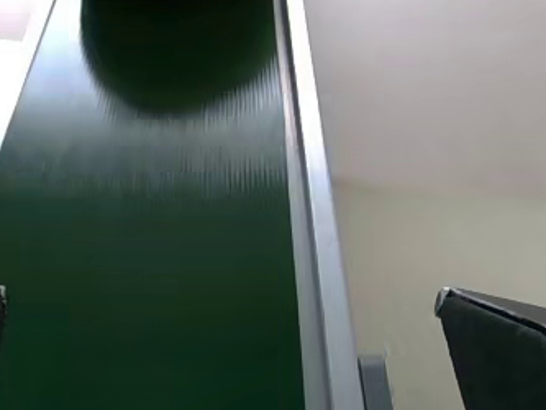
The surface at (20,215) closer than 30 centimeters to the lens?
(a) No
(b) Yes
b
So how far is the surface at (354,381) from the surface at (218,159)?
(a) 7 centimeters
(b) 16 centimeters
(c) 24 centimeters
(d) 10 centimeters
a
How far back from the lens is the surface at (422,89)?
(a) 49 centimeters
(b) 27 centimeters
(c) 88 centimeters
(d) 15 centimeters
b
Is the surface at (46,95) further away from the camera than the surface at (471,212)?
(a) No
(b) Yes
a
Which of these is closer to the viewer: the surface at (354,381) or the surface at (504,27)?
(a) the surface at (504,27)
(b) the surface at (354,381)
b
